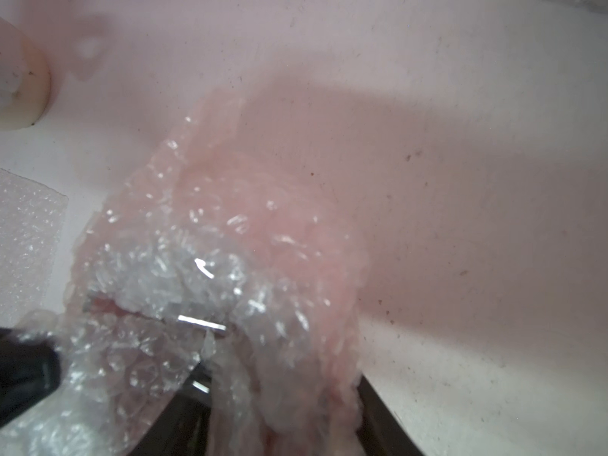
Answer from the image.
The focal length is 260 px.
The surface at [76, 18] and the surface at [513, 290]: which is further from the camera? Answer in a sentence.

That's the surface at [76, 18].

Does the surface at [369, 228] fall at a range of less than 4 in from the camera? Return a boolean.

False

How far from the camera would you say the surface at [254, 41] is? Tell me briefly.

Roughly 6.8 in.

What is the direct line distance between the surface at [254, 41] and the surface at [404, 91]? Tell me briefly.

Close to 4.2 in.

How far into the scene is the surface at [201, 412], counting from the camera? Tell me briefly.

Around 2.9 in.

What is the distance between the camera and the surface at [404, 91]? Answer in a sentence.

It's about 6.0 in away.

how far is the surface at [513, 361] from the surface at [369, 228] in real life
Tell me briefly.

Straight line: 3.5 in.

